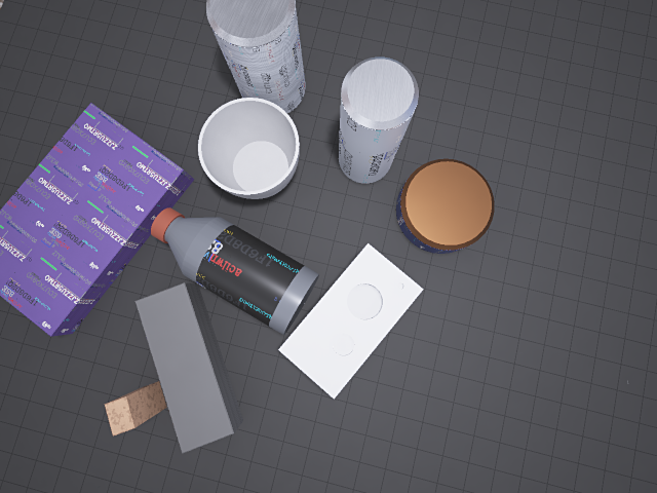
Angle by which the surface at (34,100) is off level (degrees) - 0 degrees
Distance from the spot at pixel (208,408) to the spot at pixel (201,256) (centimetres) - 12.8cm
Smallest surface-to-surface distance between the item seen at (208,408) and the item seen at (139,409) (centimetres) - 1.7cm
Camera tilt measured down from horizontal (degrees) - 82 degrees
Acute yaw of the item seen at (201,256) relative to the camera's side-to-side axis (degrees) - 30 degrees
